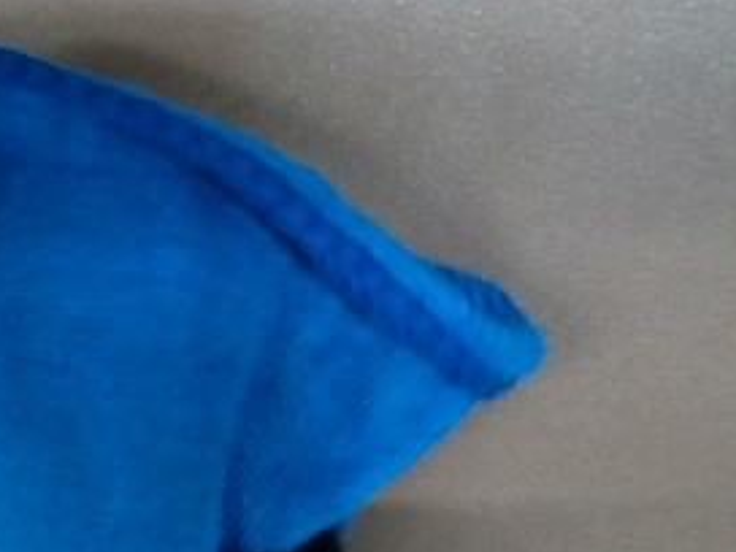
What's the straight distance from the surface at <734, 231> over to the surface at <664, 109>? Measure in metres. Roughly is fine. Around 0.02 m.
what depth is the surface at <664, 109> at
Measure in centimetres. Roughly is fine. It's about 14 cm away.
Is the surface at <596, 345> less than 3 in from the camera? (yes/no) No
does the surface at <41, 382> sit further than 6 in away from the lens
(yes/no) No
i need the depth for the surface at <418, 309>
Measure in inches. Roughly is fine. The camera is 5 in from the surface at <418, 309>.
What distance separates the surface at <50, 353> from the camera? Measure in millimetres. About 118 mm from the camera.
